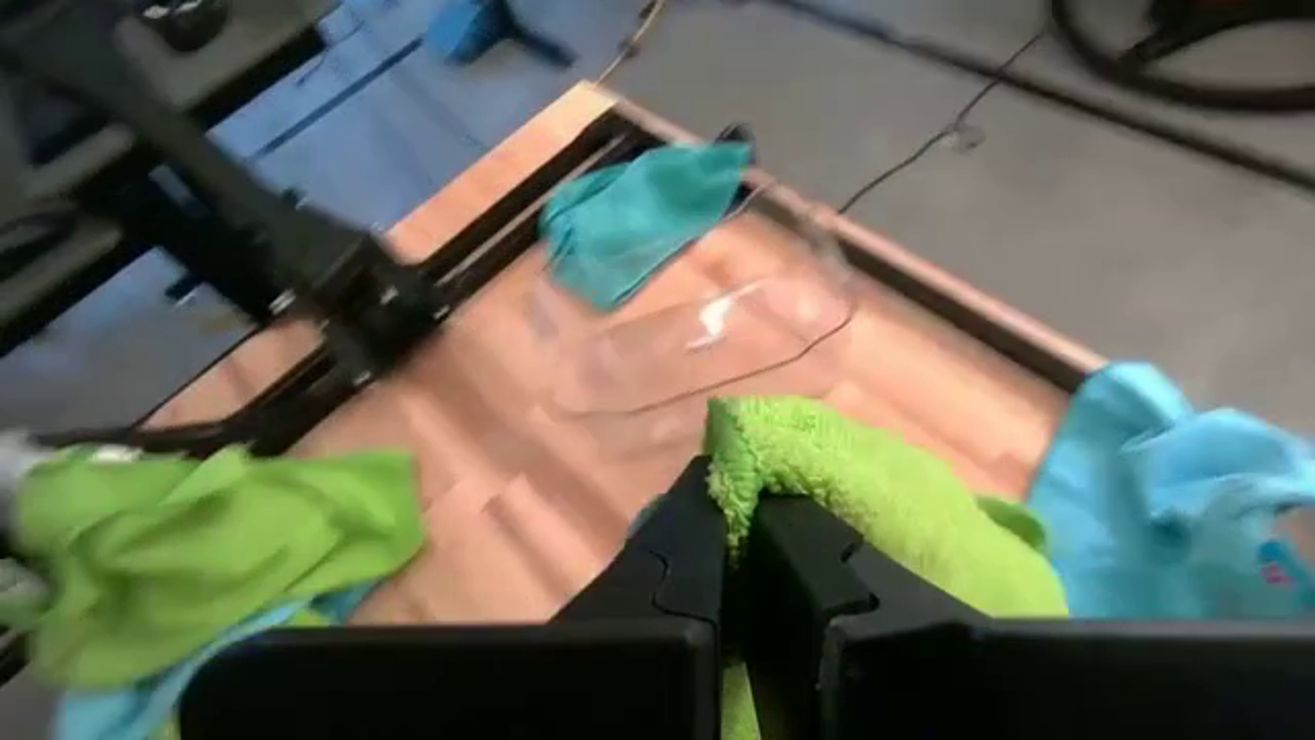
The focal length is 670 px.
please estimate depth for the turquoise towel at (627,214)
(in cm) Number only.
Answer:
73.6
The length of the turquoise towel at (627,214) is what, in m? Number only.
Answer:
0.225
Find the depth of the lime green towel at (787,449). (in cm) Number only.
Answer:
9.6
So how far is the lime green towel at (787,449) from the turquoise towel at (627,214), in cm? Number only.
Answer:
67.0
